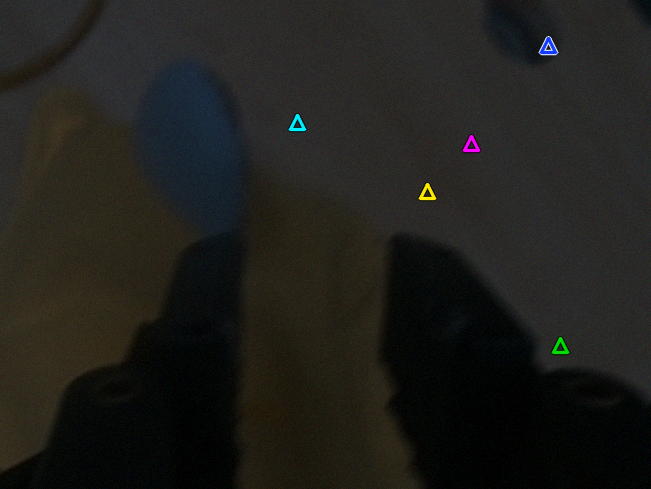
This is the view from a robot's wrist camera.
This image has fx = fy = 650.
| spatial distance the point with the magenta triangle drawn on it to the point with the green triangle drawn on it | 10.9cm |
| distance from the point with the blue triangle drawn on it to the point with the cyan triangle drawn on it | 17.5cm |
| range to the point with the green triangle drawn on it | 32.7cm |
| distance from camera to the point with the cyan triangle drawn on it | 30.3cm |
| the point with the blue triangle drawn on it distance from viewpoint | 39.0cm |
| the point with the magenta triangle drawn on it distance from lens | 34.1cm |
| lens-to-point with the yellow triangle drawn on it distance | 32.2cm |
